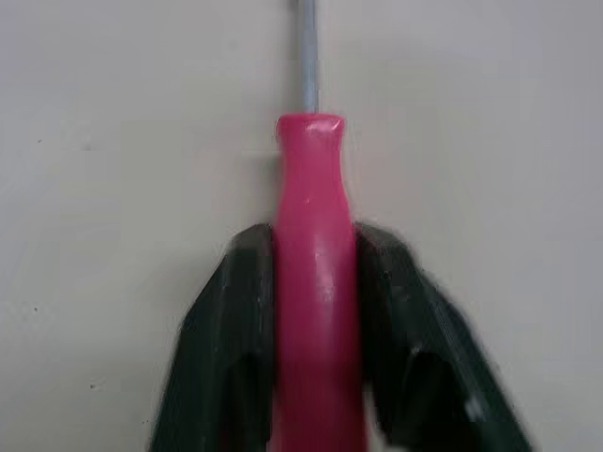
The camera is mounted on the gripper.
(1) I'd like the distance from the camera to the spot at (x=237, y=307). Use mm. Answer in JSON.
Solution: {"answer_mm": 63}
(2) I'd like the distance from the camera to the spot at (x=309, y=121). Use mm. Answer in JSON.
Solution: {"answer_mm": 96}
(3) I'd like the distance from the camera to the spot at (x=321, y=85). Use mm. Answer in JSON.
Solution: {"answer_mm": 117}
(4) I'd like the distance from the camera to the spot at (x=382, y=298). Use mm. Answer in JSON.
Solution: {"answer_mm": 65}
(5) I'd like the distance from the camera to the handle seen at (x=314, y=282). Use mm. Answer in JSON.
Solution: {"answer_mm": 78}
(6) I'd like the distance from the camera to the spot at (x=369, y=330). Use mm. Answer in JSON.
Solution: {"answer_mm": 73}
